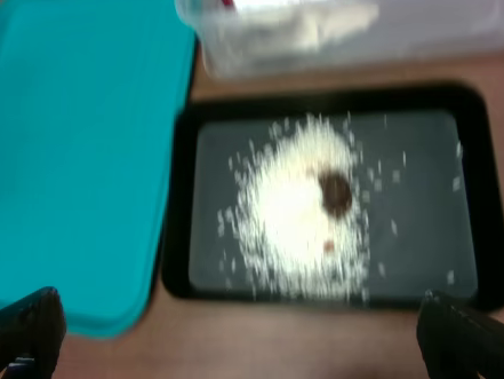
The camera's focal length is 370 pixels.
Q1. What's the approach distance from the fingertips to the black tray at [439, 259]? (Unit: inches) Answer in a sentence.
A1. Projected onto the approach axis, the distance from the fingertips to the black tray at [439, 259] comes to 7.0 in.

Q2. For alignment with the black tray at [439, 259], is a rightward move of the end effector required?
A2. yes

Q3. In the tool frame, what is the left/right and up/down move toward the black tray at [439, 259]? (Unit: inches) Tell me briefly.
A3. Go 6.5 in right and 4.8 in down.

